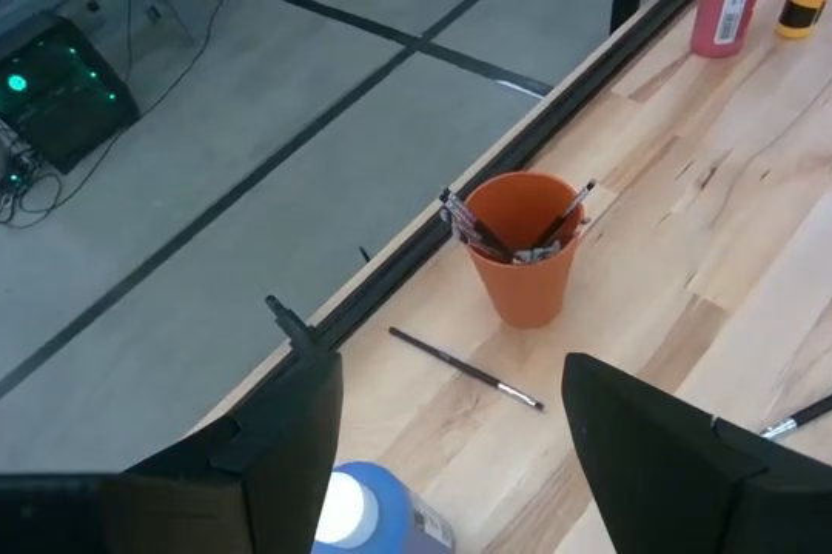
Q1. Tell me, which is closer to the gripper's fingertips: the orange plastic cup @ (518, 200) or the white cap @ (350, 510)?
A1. The white cap.

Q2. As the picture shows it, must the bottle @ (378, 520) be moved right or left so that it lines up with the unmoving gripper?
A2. Right.

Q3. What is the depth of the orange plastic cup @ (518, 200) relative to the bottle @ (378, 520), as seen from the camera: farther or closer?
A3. Farther.

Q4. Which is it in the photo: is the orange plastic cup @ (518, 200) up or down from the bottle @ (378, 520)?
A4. Up.

